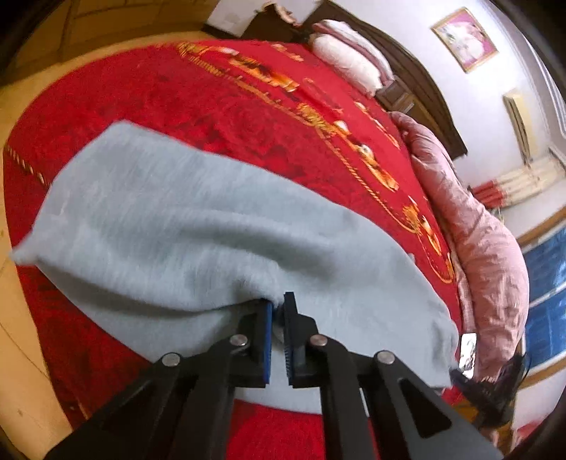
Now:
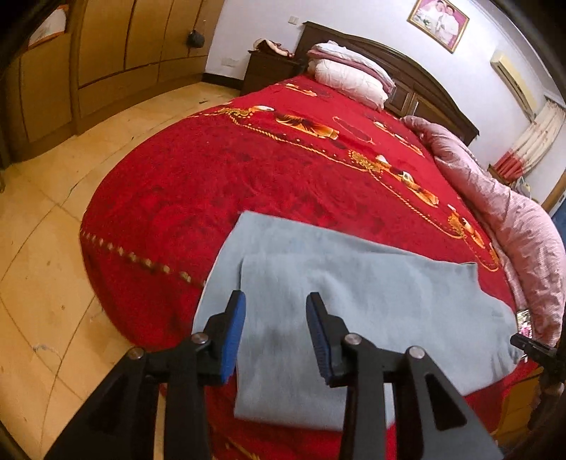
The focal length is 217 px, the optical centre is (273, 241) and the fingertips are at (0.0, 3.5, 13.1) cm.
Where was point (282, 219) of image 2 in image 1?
[154, 131]
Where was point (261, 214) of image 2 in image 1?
[136, 125]
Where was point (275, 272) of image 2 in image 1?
[118, 180]
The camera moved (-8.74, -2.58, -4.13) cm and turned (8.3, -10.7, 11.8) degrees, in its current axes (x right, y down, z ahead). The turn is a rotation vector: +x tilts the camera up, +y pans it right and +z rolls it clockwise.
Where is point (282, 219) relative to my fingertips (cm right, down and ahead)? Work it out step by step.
In image 1: (154, 131)
Lens distortion: too large to triangulate
Depth by eye ≈ 20.3 cm
Right of the camera = (x - centre x) × depth / focal length = (282 - 273) × 20.3 / 217 = 0.8 cm
Down from the camera = (y - centre y) × depth / focal length = (219 - 241) × 20.3 / 217 = -2.1 cm
From the fingertips = (right, down, depth) - fingertips = (0.8, -2.1, 20.3) - (0.0, 3.5, 13.1) = (0.8, -5.6, 7.2) cm
Is that point where the fingertips would close? no
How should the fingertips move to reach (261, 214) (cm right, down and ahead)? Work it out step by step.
In image 1: (136, 125)
Lens distortion: too large to triangulate
Depth by eye ≈ 19.9 cm
Right of the camera = (x - centre x) × depth / focal length = (261 - 273) × 19.9 / 217 = -1.1 cm
Down from the camera = (y - centre y) × depth / focal length = (214 - 241) × 19.9 / 217 = -2.5 cm
From the fingertips = (right, down, depth) - fingertips = (-1.1, -2.5, 19.9) - (0.0, 3.5, 13.1) = (-1.1, -6.0, 6.8) cm
Is that point where the fingertips would close? no
